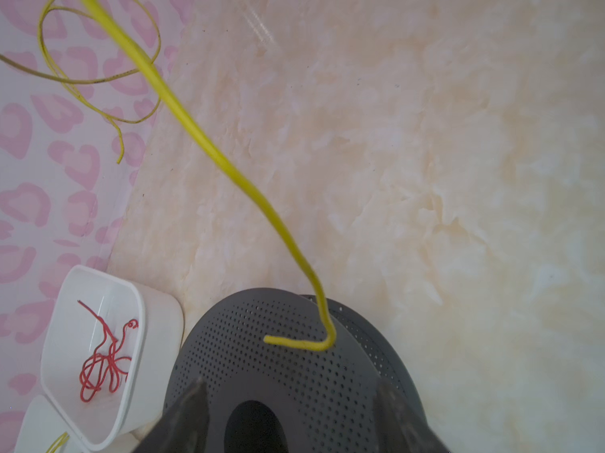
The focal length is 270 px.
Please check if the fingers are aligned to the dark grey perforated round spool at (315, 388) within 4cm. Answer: No.
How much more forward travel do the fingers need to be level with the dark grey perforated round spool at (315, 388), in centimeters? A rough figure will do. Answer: 5cm.
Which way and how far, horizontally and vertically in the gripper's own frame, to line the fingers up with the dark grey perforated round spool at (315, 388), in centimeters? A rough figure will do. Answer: Right by 2cm; down by 6cm.
